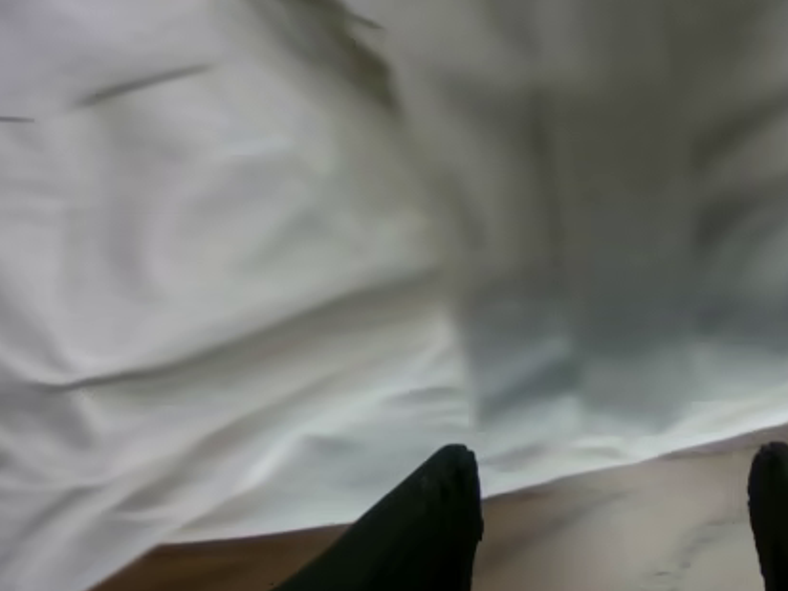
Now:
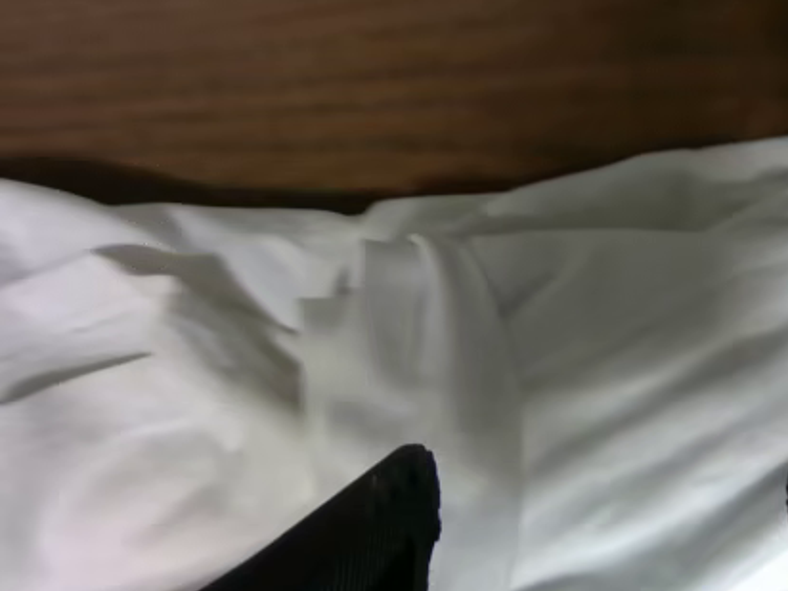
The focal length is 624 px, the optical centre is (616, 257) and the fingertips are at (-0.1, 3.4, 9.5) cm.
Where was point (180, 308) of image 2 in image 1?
out of view
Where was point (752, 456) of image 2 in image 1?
out of view
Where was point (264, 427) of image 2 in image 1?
[356, 128]
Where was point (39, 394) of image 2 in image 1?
[109, 108]
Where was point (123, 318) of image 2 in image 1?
[184, 19]
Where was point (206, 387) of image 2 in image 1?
[285, 93]
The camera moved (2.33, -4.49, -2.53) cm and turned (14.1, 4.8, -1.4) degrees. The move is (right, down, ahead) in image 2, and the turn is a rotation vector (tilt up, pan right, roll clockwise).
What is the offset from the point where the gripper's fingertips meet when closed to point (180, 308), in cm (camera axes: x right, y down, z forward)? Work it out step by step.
Match in image 1: out of view, so can't triangulate
Estimated depth ≈ 18.2 cm
Right of the camera ≈ -12.9 cm
Down from the camera ≈ 1.5 cm
Offset = (right, down, depth) − fingertips = (-12.9, 1.5, 18.2) − (-0.1, 3.4, 9.5) = (-12.8, -1.9, 8.7) cm
Between the fingers? no
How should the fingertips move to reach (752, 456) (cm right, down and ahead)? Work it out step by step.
Match in image 1: out of view, so can't triangulate
Estimated depth ≈ 17.6 cm
Right of the camera = (x − centre x) × depth / focal length = (752 − 616) × 17.6 / 624 = 3.8 cm
Down from the camera = (y − centre y) × depth / focal length = (456 − 257) × 17.6 / 624 = 5.6 cm
Offset = (right, down, depth) − fingertips = (3.8, 5.6, 17.6) − (-0.1, 3.4, 9.5) = (3.9, 2.2, 8.1) cm
Between the fingers? no
